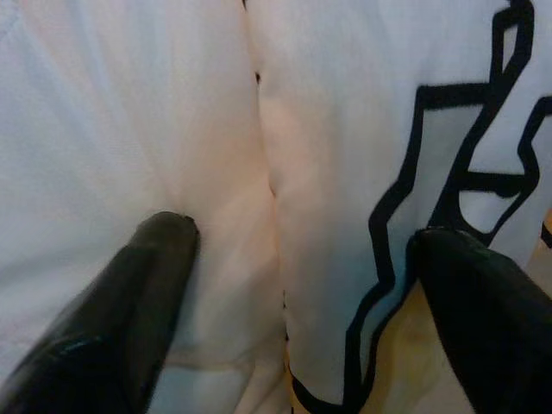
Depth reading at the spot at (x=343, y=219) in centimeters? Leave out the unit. 9
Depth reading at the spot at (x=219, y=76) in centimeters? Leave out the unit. 9
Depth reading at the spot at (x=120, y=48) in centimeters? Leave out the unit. 9
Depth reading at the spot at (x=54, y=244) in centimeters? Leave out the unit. 9
